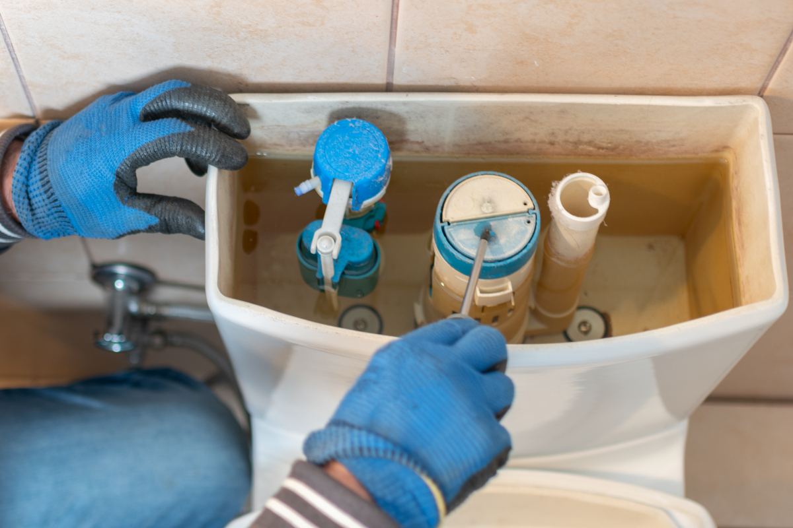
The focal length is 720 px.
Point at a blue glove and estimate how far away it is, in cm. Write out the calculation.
Pixel: (112, 157)
Opposite edges: (14, 204), (242, 114)
Span in pixels = √((242 − 14)² + (204 − 114)²) = 245 px
True span ≈ 18.0 cm
Depth = focal length × true span / span in pixels = 720 × 18.0 / 245 = 52.9 cm
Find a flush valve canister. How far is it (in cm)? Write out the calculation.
Pixel: (500, 253)
Opposite edges: (478, 319), (491, 171)
Span in pixels = √((491 − 478)² + (319 − 171)²) = 149 px
True span ≈ 10.1 cm
Depth = focal length × true span / span in pixels = 720 × 10.1 / 149 = 48.8 cm
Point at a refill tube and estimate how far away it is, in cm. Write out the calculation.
Pixel: (567, 249)
Opposite edges: (547, 332), (587, 173)
Span in pixels = √((587 − 547)² + (332 − 173)²) = 164 px
True span ≈ 11.8 cm
Depth = focal length × true span / span in pixels = 720 × 11.8 / 164 = 51.8 cm
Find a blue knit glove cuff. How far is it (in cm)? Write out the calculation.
Pixel: (38, 189)
Opposite edges: (32, 134), (44, 238)
Span in pixels = √((44 − 32)² + (238 − 134)²) = 105 px
True span ≈ 8.0 cm
Depth = focal length × true span / span in pixels = 720 × 8.0 / 105 = 54.9 cm
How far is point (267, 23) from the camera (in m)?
0.506
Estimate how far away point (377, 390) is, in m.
0.416
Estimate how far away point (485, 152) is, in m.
0.606
